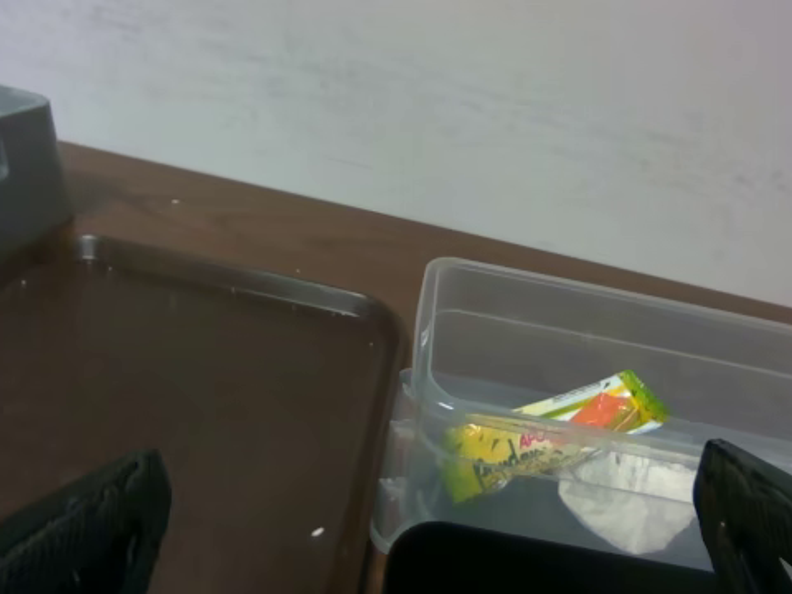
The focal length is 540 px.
**how far is the snack wrapper at pixel (x=614, y=405) in front of gripper along the direction its pointing
In millimetres, please.**
around 190 mm

**In this wrist-cam shot, is the snack wrapper at pixel (x=614, y=405) right of the fingers?**
yes

